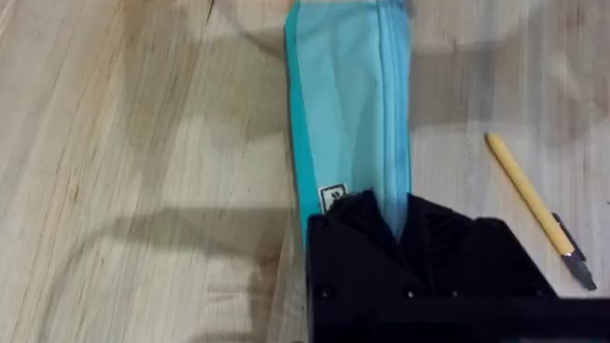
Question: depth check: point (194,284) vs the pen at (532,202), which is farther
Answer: I think the pen at (532,202).

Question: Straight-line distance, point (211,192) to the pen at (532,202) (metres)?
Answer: 0.255 metres or so.

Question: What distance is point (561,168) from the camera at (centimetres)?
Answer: That's 30.3 centimetres.

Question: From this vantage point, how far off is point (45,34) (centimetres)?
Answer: Roughly 25.7 centimetres.

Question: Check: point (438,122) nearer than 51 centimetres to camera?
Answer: yes

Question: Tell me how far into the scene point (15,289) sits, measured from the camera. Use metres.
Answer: Estimated at 0.220 metres.

